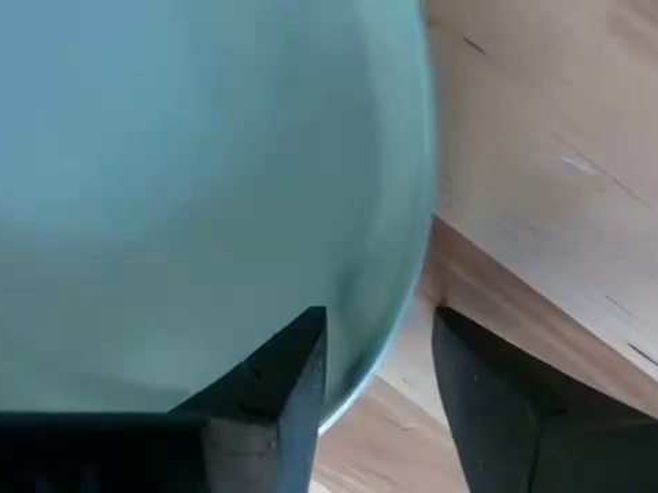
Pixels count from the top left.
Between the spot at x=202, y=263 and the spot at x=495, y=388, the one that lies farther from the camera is the spot at x=202, y=263.
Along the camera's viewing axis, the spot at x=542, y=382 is 7 centimeters out.
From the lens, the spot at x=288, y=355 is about 8 centimeters away.
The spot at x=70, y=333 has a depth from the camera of 13 centimeters.
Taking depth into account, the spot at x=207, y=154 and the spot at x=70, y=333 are 7 centimeters apart.
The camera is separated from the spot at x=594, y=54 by 8 centimeters.
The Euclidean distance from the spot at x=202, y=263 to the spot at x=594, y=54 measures 10 centimeters.
